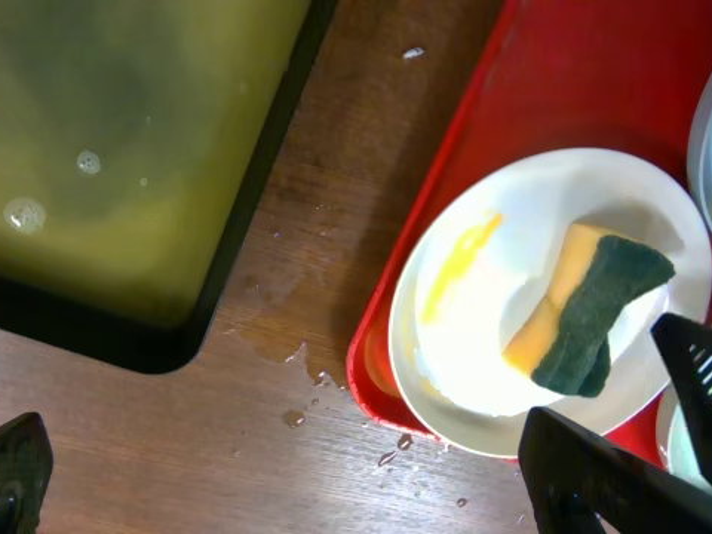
Gripper needs to line up with the plate located at (x=592, y=186). Right or left? Format: JSON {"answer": "right"}
From the camera's viewpoint, is the red tray located at (x=595, y=67) to the left of the gripper? Format: JSON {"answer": false}
Take the red tray located at (x=595, y=67) as the reference point: in the frame, is the plate located at (x=592, y=186) up or down from it? Format: JSON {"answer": "down"}
If the gripper moves 15 in forward, will its fingertips overshoot the red tray located at (x=595, y=67)? Format: JSON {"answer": true}
Does 4 in of forward motion overshoot the plate located at (x=592, y=186), in terms of where the gripper's fingertips end up? Format: JSON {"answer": false}
